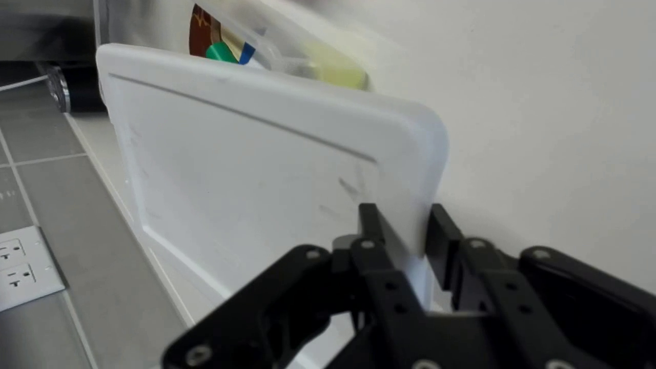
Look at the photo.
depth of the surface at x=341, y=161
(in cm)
about 16.8 centimetres
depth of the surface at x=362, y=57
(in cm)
about 31.9 centimetres
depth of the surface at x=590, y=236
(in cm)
about 22.5 centimetres
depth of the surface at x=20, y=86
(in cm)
about 72.3 centimetres
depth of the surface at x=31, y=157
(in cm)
about 59.8 centimetres
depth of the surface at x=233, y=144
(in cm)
about 20.8 centimetres
